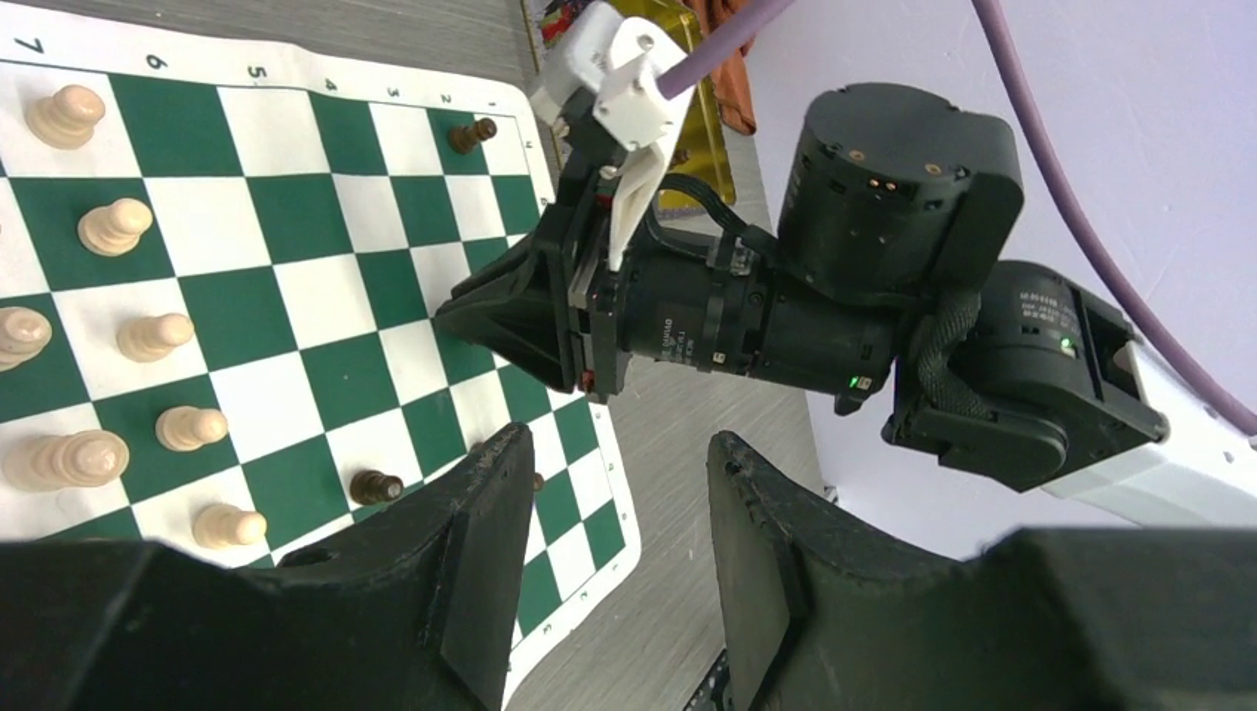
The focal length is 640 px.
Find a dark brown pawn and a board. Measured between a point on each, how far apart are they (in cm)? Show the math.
Dark brown pawn: pixel (464, 134), depth ~ 35.8 cm
Board: pixel (329, 218), depth ~ 29.2 cm
Difference in the image plane ~ 7.7 cm
Depth difference = 35.8 - 29.2 = 6.6 cm
Straight-line distance = sqrt(difference in the image plane**2 + depth difference**2) = sqrt(7.7**2 + 6.6**2) = 10.1 cm
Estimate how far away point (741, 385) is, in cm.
65.8
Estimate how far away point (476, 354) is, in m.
0.357
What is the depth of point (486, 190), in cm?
38.0
